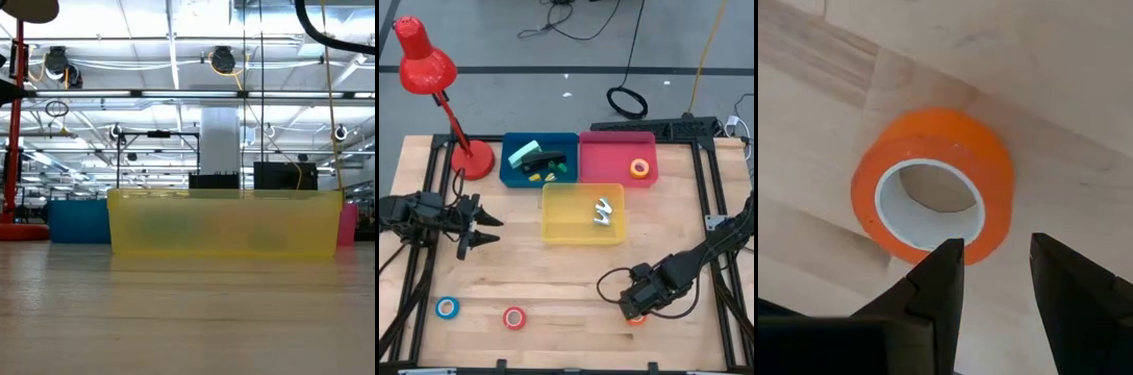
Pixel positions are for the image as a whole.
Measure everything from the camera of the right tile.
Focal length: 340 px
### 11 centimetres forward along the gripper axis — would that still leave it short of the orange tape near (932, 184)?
no

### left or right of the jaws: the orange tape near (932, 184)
left

